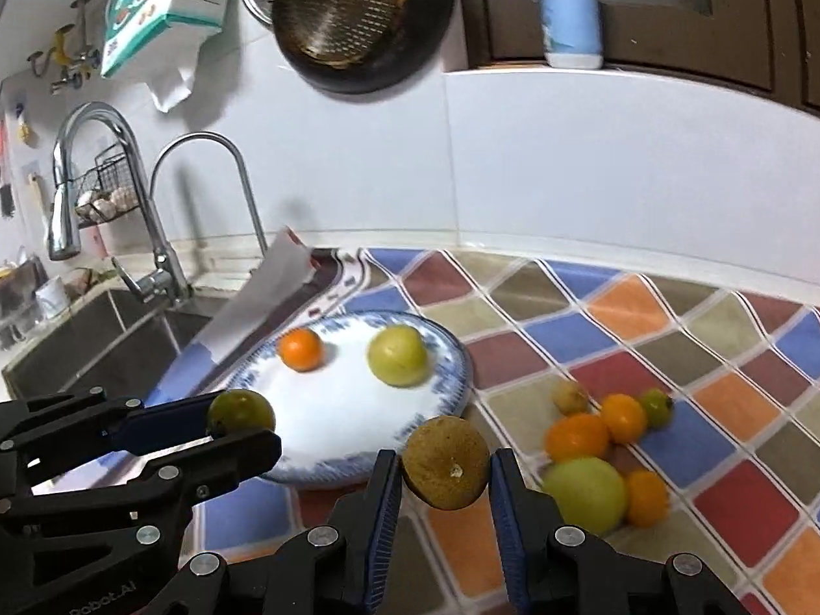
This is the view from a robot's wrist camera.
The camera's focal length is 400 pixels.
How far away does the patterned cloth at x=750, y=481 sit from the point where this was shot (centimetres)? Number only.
21.2
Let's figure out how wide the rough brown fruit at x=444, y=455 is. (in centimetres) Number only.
2.7
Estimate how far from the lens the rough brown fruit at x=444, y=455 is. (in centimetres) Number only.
11.4
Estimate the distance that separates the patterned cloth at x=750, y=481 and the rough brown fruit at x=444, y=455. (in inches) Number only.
9.7
